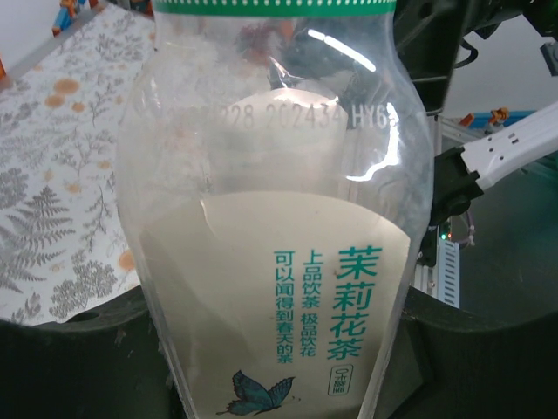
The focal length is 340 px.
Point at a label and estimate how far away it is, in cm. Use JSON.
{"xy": [275, 284], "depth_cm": 6.5}
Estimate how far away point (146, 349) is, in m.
0.076
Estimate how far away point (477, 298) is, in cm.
57.3
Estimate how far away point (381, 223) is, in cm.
6.4
